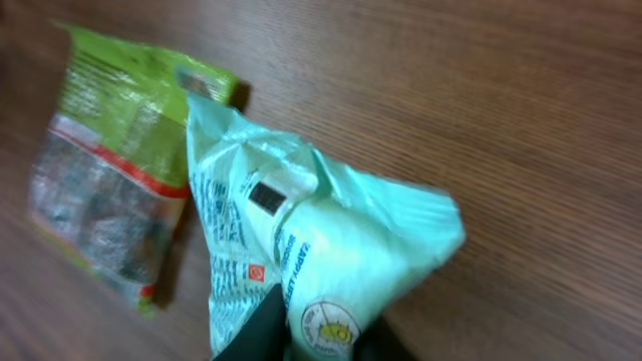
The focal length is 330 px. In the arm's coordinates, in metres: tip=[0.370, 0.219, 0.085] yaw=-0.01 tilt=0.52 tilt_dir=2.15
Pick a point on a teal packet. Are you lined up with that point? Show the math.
Teal packet: pixel (322, 229)
Going straight down, the gripper lands at: (317, 298)
Gap right in the image ≈ 0.006 m
Gap up in the image ≈ 0.023 m
Image right, in the arm's axes = (cos(yaw), sin(yaw)) = (cos(-0.01), sin(-0.01)) = (1.000, -0.010)
Image up, in the arm's axes = (-sin(yaw), cos(yaw)) = (0.010, 1.000)
Move = gap right · image right + gap up · image up = 0.006 · (1.000, -0.010) + 0.023 · (0.010, 1.000) = (0.006, 0.023) m
New position = tip + move = (0.370, 0.219) + (0.006, 0.023) = (0.376, 0.242) m
Length of the move = √(0.006² + 0.023²) = 0.024 m
Lined up (within 0.02 m)? 0.024 ≥ 0.02, so no
